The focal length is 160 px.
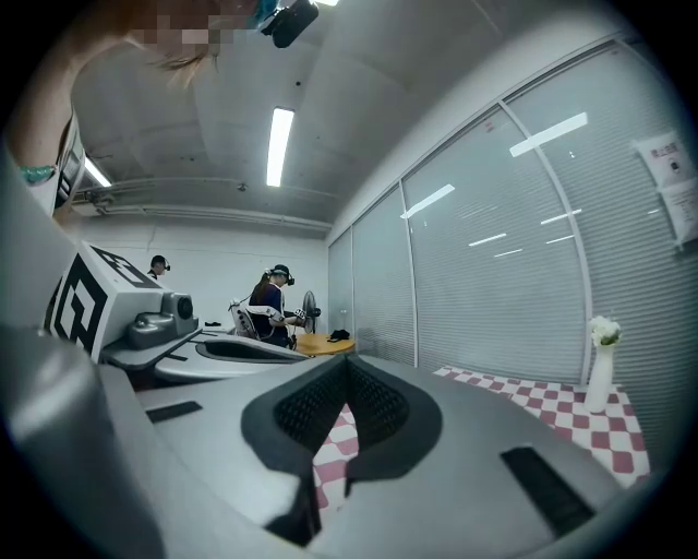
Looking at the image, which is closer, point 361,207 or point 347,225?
point 361,207

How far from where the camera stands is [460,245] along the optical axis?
0.946 meters

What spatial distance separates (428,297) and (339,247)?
6.268 ft

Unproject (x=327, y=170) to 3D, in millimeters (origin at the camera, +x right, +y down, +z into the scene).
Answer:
(-421, -1914, 2735)

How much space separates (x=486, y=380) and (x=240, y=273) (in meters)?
3.519

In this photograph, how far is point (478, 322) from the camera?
80.7cm

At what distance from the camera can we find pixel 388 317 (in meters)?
1.548

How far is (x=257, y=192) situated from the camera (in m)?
2.877

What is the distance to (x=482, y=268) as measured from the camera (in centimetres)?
81.0

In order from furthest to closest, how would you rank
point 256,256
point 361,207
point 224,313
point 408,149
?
point 256,256
point 224,313
point 361,207
point 408,149

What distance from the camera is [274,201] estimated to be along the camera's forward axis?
3118mm

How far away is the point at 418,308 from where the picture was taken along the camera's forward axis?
4.067 feet

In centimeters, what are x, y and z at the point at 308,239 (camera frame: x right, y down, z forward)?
(-89.5, -73.4, 337.0)

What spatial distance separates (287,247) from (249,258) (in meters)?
0.776

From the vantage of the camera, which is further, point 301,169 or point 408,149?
point 301,169

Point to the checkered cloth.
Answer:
(544, 403)

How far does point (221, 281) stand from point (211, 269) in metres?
0.328

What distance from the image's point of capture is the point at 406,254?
1.398 metres
